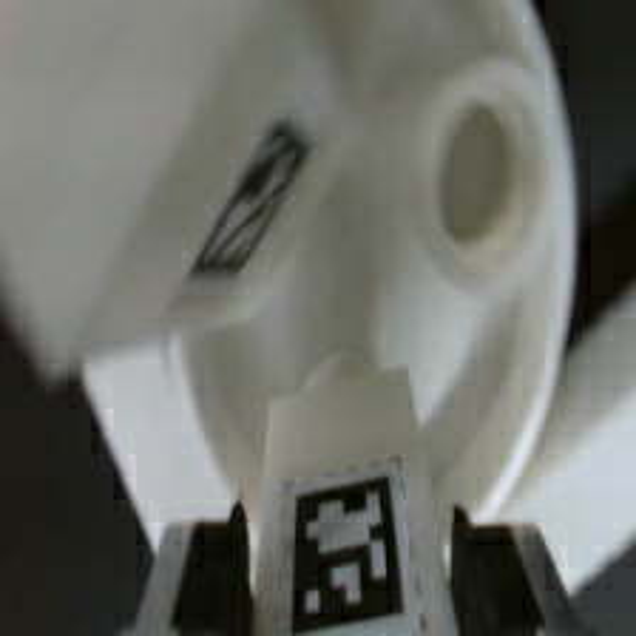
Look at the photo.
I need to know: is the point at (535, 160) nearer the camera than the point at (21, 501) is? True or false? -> true
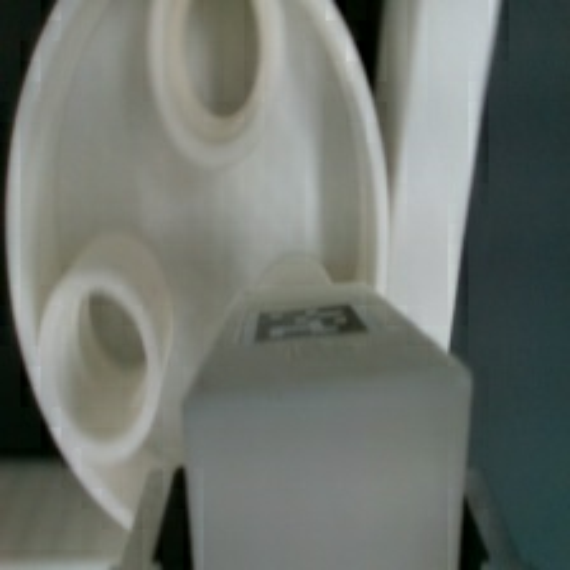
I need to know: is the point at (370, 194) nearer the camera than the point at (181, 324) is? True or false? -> true
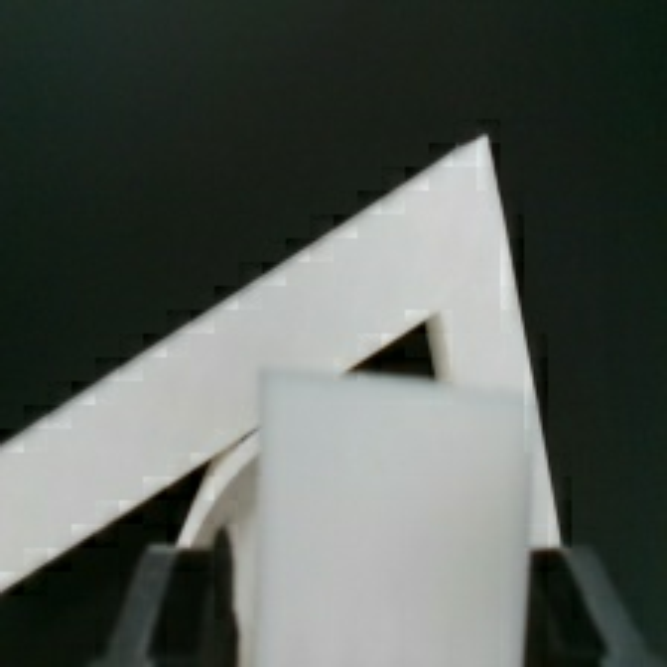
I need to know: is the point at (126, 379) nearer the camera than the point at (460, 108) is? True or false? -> true
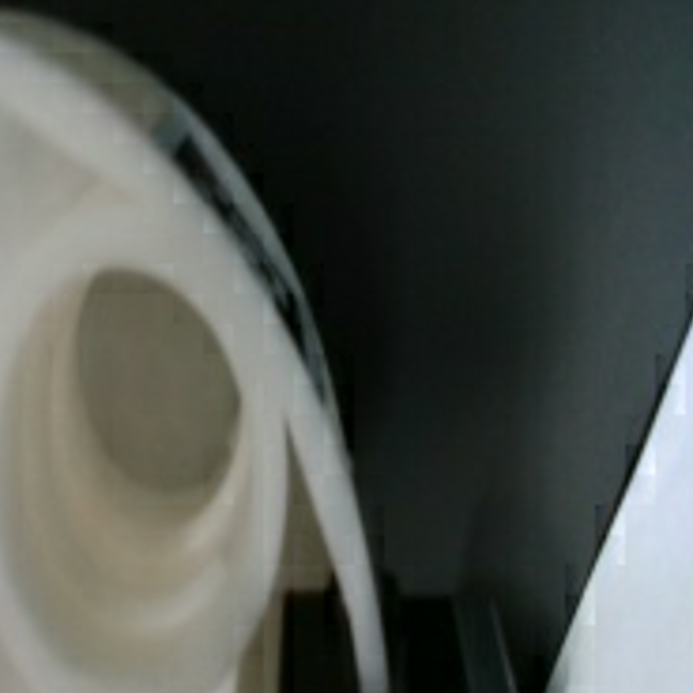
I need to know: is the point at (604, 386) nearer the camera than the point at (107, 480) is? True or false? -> false
